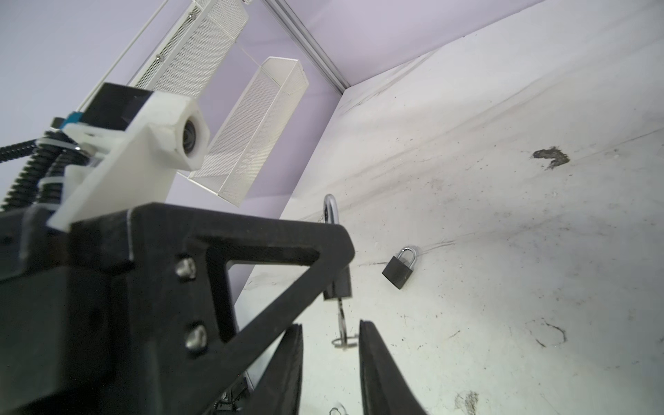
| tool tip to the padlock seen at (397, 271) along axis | 16.9 cm |
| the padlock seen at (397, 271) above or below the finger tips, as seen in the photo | above |
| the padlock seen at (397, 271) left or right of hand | right |
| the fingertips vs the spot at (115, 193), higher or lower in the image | lower |
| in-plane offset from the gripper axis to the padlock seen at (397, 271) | right by 9.3 cm; down by 12.5 cm |
